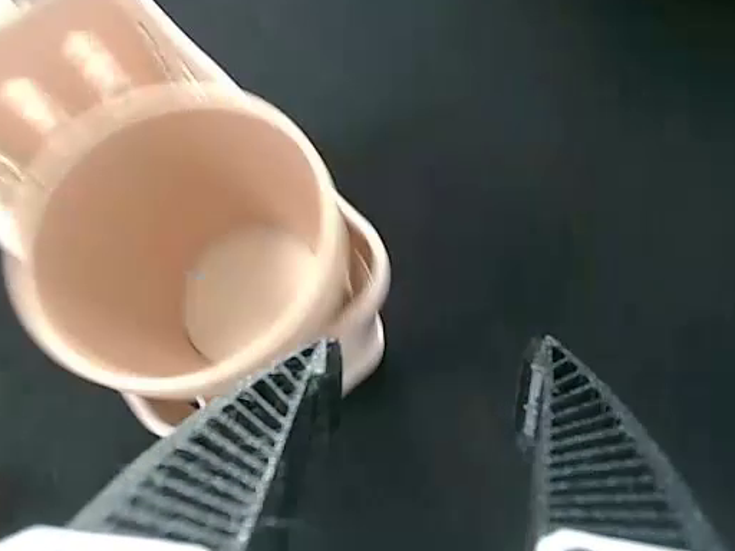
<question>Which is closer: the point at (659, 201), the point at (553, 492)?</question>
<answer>the point at (553, 492)</answer>
